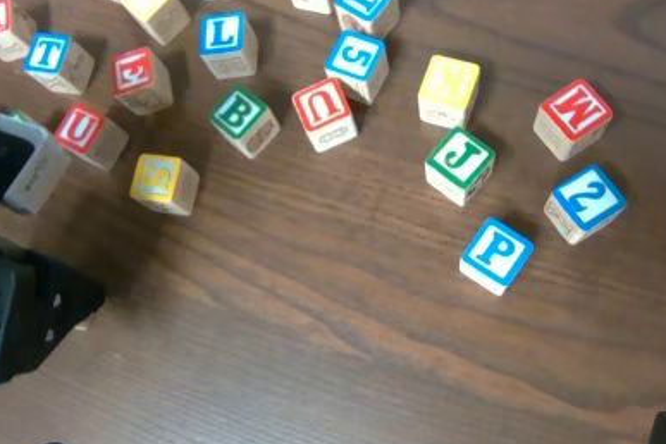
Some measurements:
To pick up the yellow-faced cube located at (448, 92), how wide is it across (mm)? Just the number.
Answer: 32
Which is farther out, the blank yellow cube located at (150, 0) or the yellow-faced cube located at (448, 92)?
Answer: blank yellow cube
